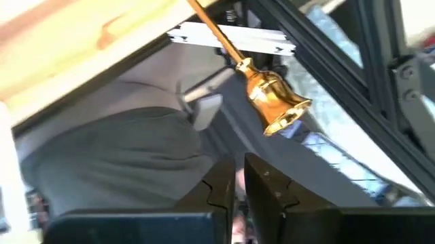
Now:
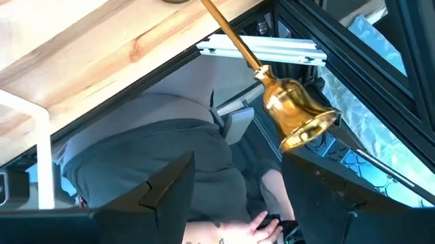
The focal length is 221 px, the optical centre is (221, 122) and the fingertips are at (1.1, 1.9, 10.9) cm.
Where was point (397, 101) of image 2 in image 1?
[353, 88]
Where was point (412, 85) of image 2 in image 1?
[367, 75]
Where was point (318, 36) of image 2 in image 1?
[286, 27]
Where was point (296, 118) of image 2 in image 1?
[279, 109]
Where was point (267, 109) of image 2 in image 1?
[250, 100]
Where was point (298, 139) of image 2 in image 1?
[278, 125]
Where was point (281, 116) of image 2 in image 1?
[265, 107]
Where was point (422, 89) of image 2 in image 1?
[374, 78]
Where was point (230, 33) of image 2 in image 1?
[210, 24]
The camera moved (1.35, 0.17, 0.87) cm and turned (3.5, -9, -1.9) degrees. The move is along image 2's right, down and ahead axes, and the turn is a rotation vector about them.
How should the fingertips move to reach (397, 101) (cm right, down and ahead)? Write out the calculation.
Match in image 1: (353, 88)
Lens distortion: small
Corrected for the turn = (353, 88) rotated by (-3.5, 9, 1.9) degrees = (405, 104)
Shift in x = 405 − 397 = 8 px, too small to triangulate
Depth by eye ≈ 17.3 cm
Right of the camera = (x − centre x) × depth ÷ focal length = (397 − 221) × 17.3 ÷ 221 = 13.8 cm
Down from the camera = (y − centre y) × depth ÷ focal length = (101 − 122) × 17.3 ÷ 221 = -1.6 cm
From the fingertips = (right, down, depth) − fingertips = (13.8, -1.6, 17.3) − (1.1, 1.9, 10.9) = (12.7, -3.5, 6.4) cm
Would closing now pinch that exact spot? no
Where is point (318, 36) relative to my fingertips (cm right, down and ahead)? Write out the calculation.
Match in image 1: (286, 27)
Lens distortion: small
Corrected for the turn = (286, 27) rotated by (-3.5, 9, 1.9) degrees = (327, 40)
Shift in x = 327 − 318 = 9 px, too small to triangulate
Depth by eye ≈ 23.0 cm
Right of the camera = (x − centre x) × depth ÷ focal length = (318 − 221) × 23.0 ÷ 221 = 10.1 cm
Down from the camera = (y − centre y) × depth ÷ focal length = (36 − 122) × 23.0 ÷ 221 = -9.0 cm
From the fingertips = (right, down, depth) − fingertips = (10.1, -9.0, 23.0) − (1.1, 1.9, 10.9) = (9.0, -10.9, 12.1) cm
Would closing now pinch that exact spot? no
